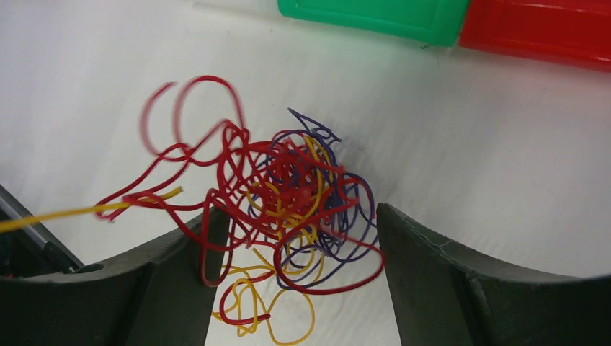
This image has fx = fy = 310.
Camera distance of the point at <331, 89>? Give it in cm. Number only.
23.2
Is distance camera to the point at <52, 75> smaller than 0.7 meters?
yes
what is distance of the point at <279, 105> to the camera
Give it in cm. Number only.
24.7
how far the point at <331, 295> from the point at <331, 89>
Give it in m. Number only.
0.150
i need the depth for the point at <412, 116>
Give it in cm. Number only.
21.0
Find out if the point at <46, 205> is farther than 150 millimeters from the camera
yes
